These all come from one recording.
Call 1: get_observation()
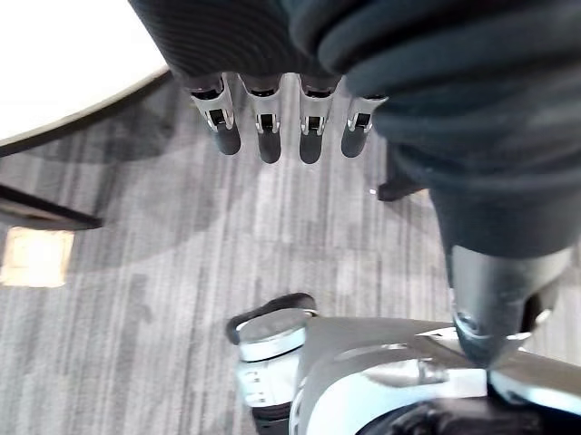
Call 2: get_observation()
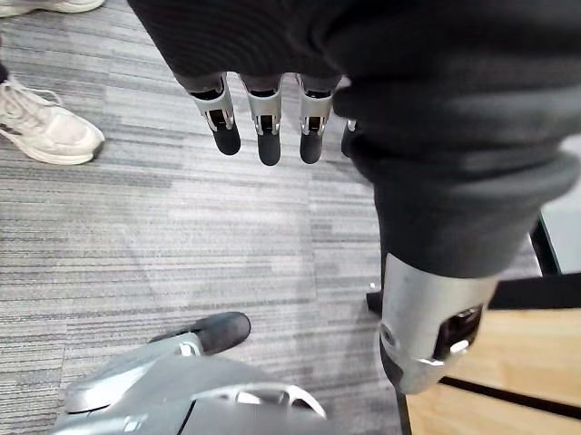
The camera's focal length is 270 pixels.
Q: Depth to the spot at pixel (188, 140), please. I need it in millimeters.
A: 669
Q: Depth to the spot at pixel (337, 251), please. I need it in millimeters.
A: 693
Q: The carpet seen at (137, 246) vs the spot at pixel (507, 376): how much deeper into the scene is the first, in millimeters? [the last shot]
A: 210
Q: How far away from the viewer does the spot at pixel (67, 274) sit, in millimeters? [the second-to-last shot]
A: 558
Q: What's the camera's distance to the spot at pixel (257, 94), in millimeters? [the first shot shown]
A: 144
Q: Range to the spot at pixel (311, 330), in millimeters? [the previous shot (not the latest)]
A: 216
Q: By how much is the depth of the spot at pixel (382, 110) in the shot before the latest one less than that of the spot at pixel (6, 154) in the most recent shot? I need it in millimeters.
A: 478
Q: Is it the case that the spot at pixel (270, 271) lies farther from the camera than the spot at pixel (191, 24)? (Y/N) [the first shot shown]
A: Y
